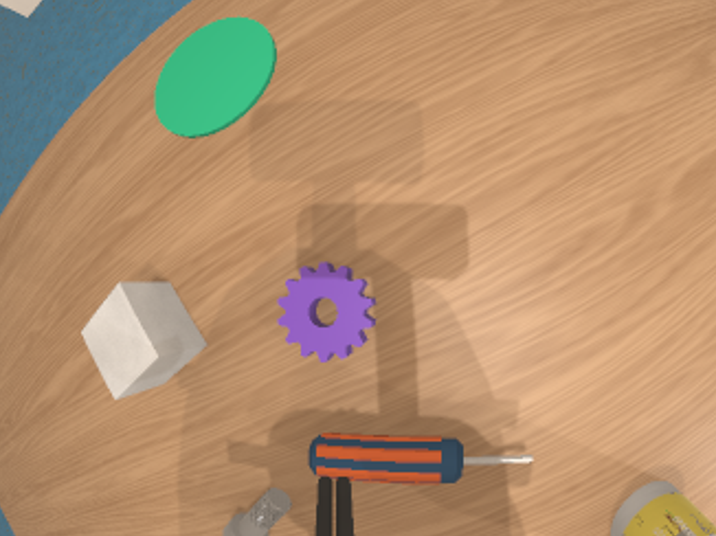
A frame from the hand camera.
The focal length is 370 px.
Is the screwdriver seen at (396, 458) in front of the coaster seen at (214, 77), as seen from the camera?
yes

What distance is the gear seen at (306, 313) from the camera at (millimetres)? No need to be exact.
168mm

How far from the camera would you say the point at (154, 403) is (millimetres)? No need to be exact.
198mm

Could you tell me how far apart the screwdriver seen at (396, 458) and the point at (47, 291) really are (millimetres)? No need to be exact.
287mm

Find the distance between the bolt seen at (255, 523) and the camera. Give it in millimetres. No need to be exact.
160mm

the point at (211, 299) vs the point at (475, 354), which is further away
the point at (211, 299)

